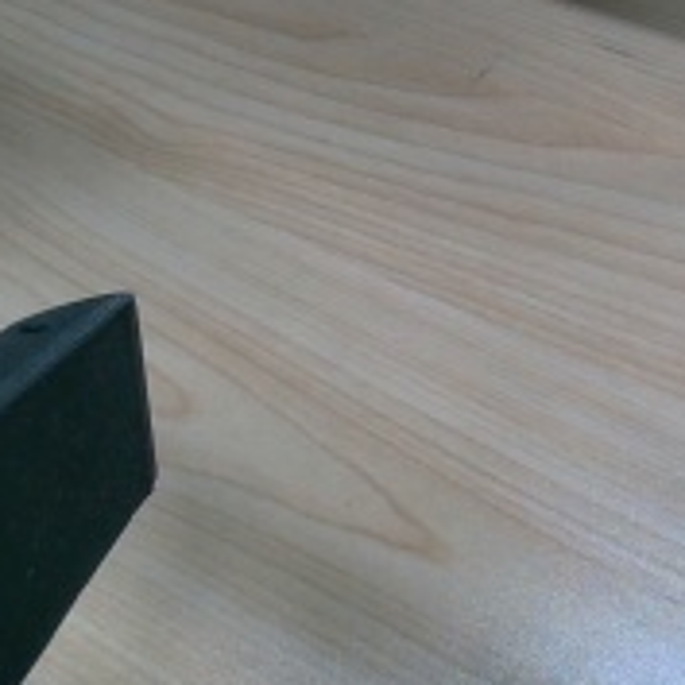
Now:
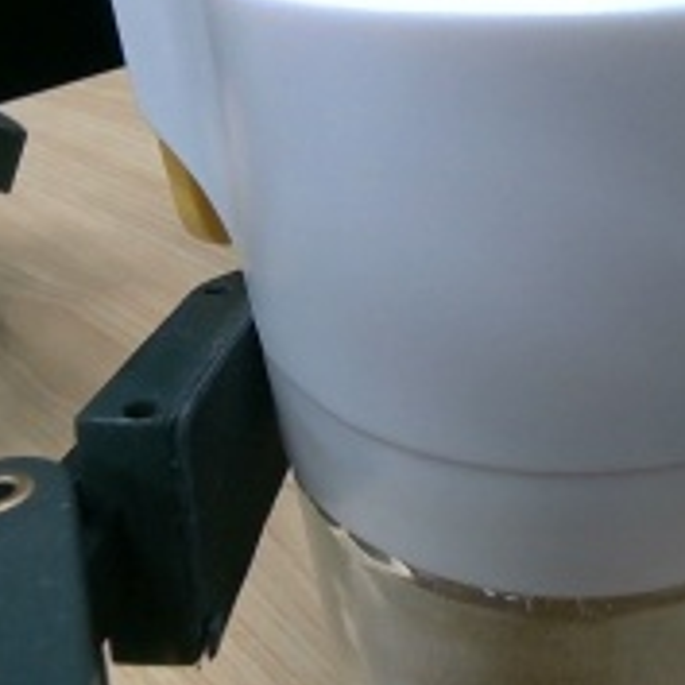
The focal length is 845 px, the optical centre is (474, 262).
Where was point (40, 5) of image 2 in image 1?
out of view
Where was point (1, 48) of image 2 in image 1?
out of view
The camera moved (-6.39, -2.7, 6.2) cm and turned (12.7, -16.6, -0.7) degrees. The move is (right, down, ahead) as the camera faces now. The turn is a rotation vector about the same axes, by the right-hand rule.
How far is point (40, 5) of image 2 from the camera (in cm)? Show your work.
In image 1: out of view, so can't triangulate
Depth by eye ≈ 89.1 cm
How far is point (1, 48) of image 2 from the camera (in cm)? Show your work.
In image 1: out of view, so can't triangulate
Depth by eye ≈ 87.7 cm
